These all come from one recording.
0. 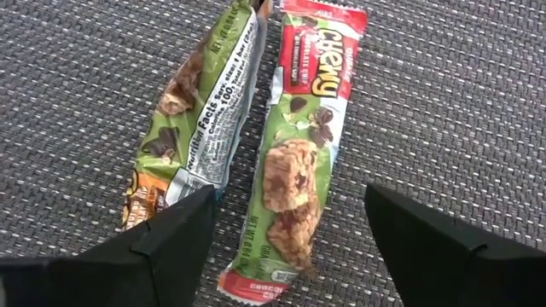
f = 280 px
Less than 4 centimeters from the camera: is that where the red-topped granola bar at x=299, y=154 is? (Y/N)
N

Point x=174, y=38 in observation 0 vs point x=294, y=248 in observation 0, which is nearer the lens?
point x=294, y=248 in observation 0

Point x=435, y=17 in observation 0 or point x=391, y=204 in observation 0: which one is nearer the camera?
point x=391, y=204 in observation 0

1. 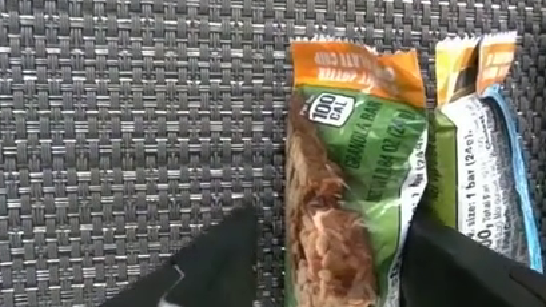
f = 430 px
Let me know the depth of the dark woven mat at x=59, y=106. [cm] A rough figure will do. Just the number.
10

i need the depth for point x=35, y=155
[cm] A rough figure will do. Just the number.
10

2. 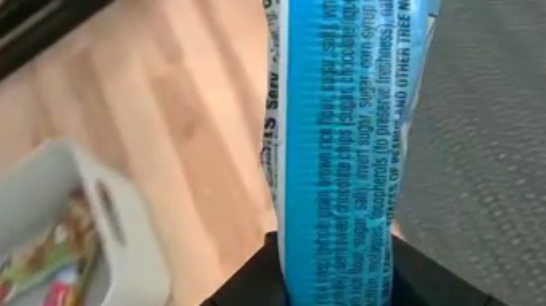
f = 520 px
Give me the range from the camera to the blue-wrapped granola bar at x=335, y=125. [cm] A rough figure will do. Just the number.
7

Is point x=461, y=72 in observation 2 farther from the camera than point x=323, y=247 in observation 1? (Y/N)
Y

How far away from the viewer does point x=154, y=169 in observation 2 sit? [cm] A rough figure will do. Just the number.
45

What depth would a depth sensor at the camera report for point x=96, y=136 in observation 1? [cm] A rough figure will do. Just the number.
11

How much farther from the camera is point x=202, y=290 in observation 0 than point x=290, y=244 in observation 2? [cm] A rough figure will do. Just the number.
4

